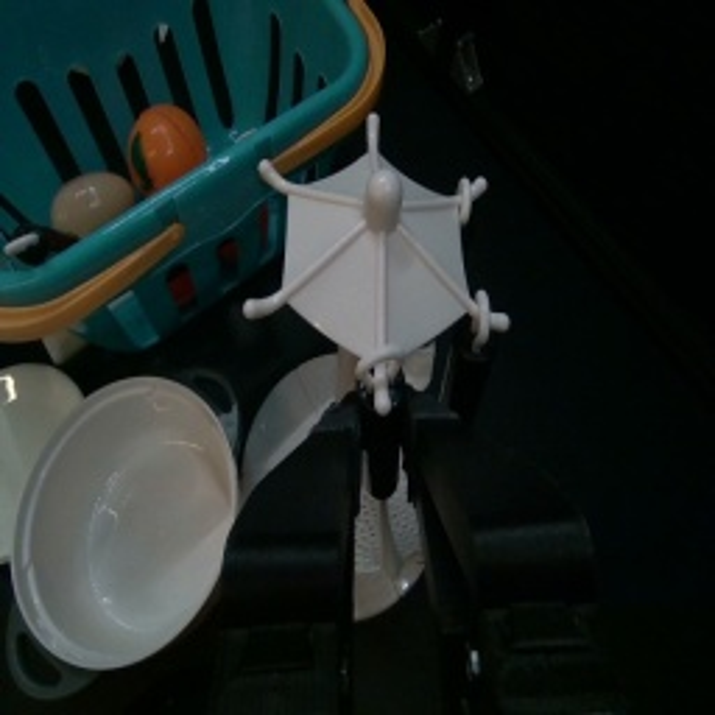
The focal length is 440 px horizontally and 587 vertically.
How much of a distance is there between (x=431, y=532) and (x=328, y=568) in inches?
2.01

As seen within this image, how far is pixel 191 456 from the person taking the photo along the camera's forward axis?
29.0 cm

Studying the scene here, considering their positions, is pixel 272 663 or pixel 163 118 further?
pixel 163 118

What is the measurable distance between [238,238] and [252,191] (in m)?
0.047

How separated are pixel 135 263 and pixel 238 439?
9.6 cm

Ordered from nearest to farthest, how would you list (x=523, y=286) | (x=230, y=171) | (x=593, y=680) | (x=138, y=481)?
1. (x=593, y=680)
2. (x=230, y=171)
3. (x=138, y=481)
4. (x=523, y=286)

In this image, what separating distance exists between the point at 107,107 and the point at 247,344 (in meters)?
0.165

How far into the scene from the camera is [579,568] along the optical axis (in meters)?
0.071

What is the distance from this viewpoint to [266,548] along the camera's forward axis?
0.238ft

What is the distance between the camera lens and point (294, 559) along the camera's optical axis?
2.81 inches

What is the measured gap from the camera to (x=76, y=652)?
8.48 inches

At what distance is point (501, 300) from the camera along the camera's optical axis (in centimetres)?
34.8

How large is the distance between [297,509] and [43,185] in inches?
12.97

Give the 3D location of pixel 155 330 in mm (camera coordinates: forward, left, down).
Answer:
(290, 136, -12)

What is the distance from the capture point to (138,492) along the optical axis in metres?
0.278

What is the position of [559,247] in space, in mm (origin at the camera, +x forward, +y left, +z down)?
(371, -170, -69)

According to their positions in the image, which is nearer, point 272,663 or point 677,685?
point 272,663

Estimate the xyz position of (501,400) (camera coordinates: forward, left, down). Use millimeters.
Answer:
(316, -102, 24)

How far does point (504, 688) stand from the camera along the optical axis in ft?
0.213

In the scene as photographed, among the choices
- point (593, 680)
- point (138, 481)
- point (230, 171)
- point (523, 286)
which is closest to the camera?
point (593, 680)

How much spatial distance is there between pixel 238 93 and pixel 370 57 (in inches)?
6.15

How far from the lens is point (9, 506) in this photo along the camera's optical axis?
0.271 meters

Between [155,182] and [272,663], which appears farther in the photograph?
[155,182]
